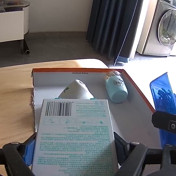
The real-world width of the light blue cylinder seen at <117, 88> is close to 42 millimetres.
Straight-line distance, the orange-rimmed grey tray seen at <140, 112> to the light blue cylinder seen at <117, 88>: 71 millimetres.
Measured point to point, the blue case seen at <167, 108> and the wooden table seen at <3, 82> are 346 millimetres apart.
